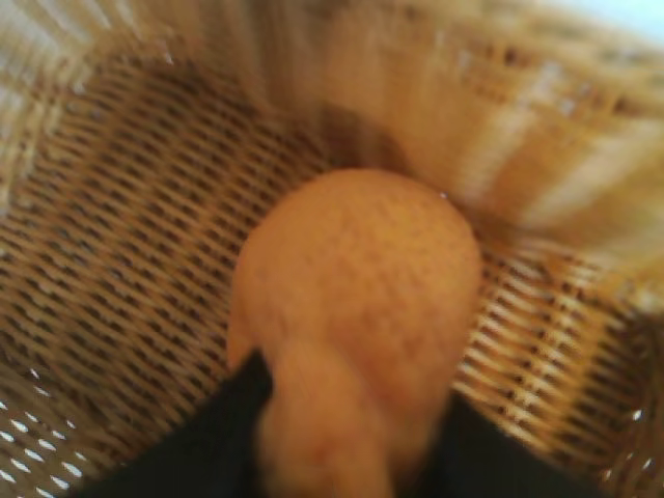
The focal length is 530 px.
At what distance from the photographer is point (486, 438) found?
8.4 cm

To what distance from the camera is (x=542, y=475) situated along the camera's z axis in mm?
71

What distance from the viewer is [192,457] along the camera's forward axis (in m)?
0.08

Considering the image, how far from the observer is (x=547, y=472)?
72mm

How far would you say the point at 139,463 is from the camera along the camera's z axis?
0.230 ft
